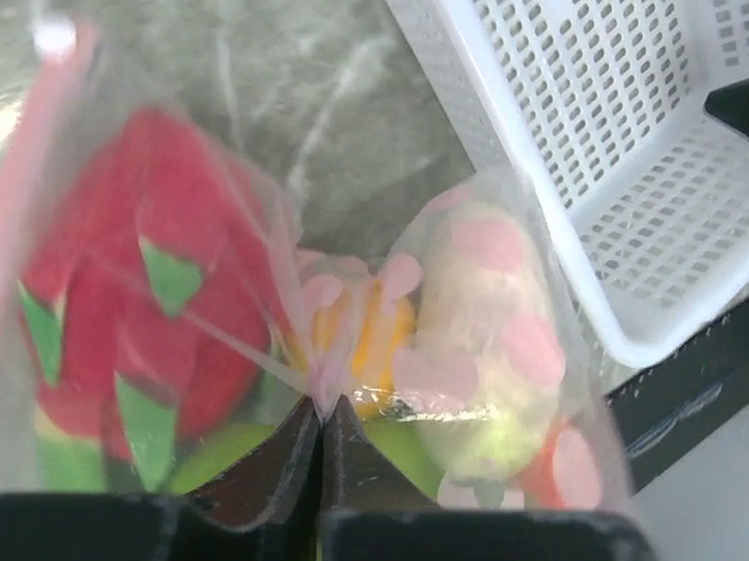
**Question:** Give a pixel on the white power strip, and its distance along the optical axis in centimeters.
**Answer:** I can't find the white power strip in this picture.

